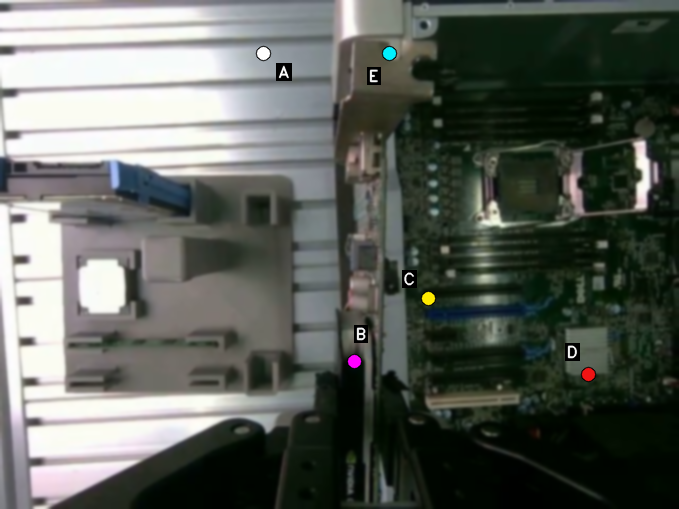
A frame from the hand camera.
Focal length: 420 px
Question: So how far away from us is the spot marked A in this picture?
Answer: The camera's distance to the spot marked A comes out to 400 millimetres.

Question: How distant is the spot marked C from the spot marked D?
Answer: The direct distance between the spot marked D and the spot marked C works out to 175 millimetres.

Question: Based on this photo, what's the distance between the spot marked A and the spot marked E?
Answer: In the real scene, the spot marked A and the spot marked E are separated by 332 millimetres, point to point.

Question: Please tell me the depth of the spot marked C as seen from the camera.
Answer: The spot marked C is at a depth of 395 millimetres.

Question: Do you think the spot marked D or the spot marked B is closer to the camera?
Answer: Of the spot marked D and the spot marked B, the lower depth value goes to the spot marked B.

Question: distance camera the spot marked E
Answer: Judging by eye, the spot marked E is 113 millimetres from the camera.

